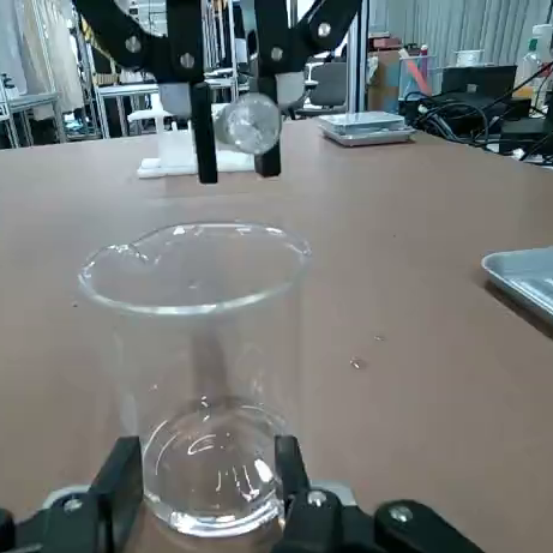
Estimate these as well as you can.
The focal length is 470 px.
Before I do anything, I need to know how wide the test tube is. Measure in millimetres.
around 34 millimetres
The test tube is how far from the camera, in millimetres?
around 240 millimetres
